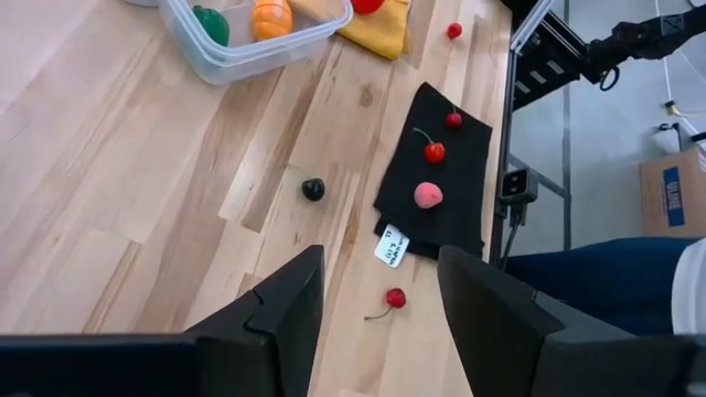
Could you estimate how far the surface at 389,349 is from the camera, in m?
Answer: Estimated at 0.405 meters.
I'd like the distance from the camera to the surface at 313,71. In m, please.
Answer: It's about 0.443 meters away.
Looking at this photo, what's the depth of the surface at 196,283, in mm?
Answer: 323 millimeters or so.
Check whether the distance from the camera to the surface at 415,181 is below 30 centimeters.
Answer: Nope
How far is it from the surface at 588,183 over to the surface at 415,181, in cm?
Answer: About 255.0 centimeters.
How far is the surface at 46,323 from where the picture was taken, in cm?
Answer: Depth: 26.6 centimeters.
